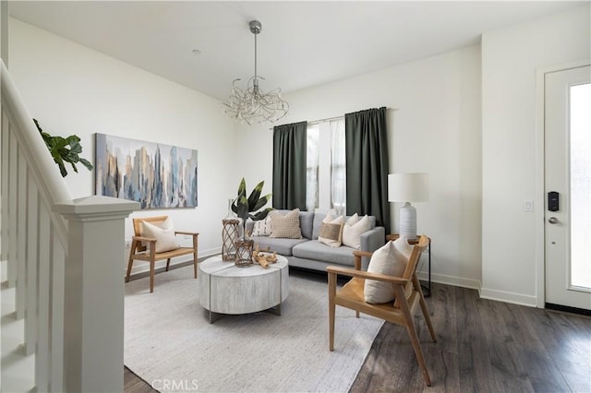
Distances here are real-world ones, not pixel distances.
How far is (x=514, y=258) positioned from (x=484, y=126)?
149 centimetres

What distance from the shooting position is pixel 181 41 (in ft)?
10.3

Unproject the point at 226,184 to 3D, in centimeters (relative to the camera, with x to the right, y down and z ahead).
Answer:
(-140, -24, 529)

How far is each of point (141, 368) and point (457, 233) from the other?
355cm

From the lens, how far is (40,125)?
9.46 feet

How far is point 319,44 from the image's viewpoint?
10.4 ft

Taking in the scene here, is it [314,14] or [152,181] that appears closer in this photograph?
[314,14]

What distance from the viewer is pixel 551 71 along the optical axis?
2.63m

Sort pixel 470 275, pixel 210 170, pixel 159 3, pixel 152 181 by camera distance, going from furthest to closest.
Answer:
1. pixel 210 170
2. pixel 152 181
3. pixel 470 275
4. pixel 159 3

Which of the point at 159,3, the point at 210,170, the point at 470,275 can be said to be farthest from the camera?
the point at 210,170

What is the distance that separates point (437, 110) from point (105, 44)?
431 cm

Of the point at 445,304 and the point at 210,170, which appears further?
the point at 210,170

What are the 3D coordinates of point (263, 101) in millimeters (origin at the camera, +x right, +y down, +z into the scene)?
(-352, -1056, 2863)

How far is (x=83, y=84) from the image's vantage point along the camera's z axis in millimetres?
3275

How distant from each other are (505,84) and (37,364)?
13.8 ft

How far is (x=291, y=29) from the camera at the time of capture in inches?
113

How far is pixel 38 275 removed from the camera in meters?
0.97

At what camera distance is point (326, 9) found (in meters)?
2.57

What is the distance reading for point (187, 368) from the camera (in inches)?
68.9

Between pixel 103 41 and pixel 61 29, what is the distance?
39cm

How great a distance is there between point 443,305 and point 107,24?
15.5 feet

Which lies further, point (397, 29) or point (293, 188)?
point (293, 188)

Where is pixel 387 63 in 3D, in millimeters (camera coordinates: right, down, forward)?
(1293, -1878, 3648)
